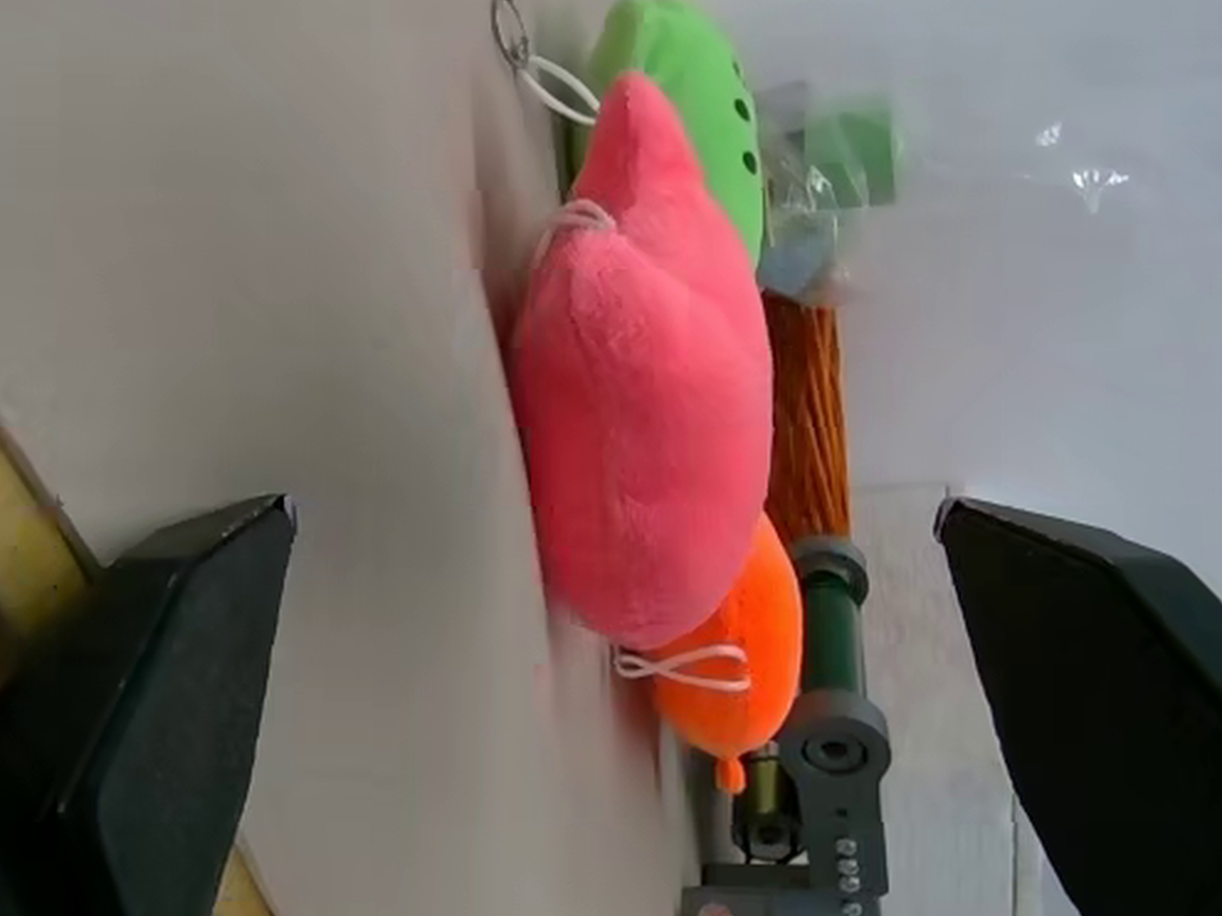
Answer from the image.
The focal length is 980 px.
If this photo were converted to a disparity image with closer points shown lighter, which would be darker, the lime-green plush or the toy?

the lime-green plush

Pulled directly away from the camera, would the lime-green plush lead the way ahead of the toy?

yes

